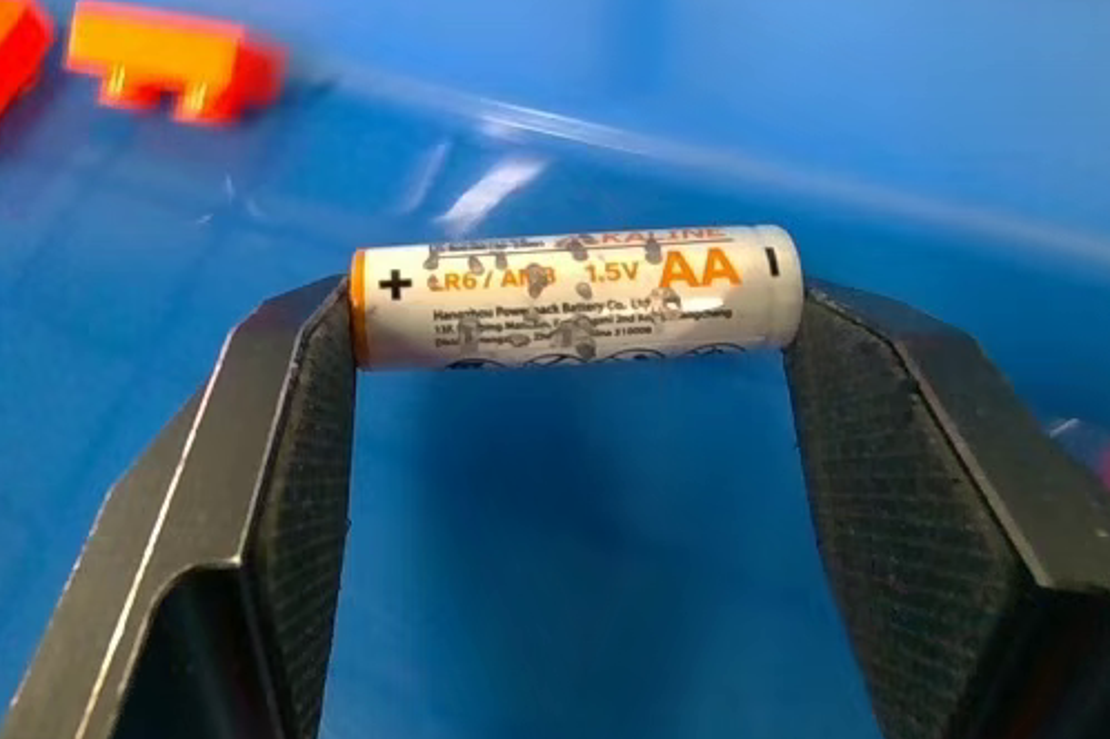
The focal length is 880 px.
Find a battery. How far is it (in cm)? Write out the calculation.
Location: (650, 294)
Edge pixels: (353, 311), (801, 286)
Span in the image = √((801 − 353)² + (311 − 286)²) = 449 px
Actual span ≈ 4.8 cm
Depth = focal length × actual span / span in the image = 880 × 4.8 / 449 = 9.4 cm
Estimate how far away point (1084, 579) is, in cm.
5.6
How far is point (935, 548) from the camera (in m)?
0.065
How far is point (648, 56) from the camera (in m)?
0.127
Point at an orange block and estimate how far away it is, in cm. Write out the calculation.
Location: (150, 52)
Edge pixels: (66, 47), (281, 85)
Span in the image = √((281 − 66)² + (85 − 47)²) = 218 px
Actual span ≈ 4.0 cm
Depth = focal length × actual span / span in the image = 880 × 4.0 / 218 = 16.1 cm
